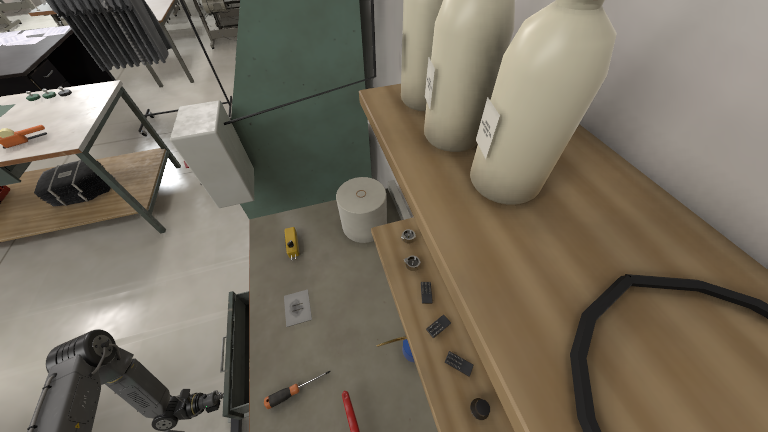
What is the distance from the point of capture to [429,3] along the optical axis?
1.006 feet

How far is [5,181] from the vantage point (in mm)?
1713

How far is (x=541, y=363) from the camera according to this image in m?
0.200

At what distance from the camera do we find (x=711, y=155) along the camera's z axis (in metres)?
0.261

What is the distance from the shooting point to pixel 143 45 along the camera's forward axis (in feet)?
8.803

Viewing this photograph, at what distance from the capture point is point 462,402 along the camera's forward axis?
488mm

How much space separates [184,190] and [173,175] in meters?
0.290

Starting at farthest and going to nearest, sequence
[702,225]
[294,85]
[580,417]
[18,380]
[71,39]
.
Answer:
1. [71,39]
2. [18,380]
3. [294,85]
4. [702,225]
5. [580,417]

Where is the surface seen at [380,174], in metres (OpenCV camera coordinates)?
(-0.022, -0.264, 1.815)

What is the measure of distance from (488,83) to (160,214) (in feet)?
9.879

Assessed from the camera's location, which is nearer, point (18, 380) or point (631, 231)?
point (631, 231)

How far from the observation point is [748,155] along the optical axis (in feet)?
0.781

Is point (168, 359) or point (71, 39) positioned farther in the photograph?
point (71, 39)

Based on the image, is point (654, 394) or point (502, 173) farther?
point (502, 173)

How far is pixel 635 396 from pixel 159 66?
19.807ft

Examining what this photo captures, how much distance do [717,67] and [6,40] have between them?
5.524 meters

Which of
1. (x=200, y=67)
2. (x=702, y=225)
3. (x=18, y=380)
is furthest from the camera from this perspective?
(x=200, y=67)

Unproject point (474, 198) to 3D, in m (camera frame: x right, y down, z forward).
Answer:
(0.095, -0.018, 0.299)

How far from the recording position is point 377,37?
118.0 centimetres

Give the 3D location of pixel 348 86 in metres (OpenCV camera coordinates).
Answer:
(-0.171, -0.623, 1.374)

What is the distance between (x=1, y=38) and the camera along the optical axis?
314.1 cm

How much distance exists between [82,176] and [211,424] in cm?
209.3

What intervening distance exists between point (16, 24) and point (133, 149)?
6.084 metres
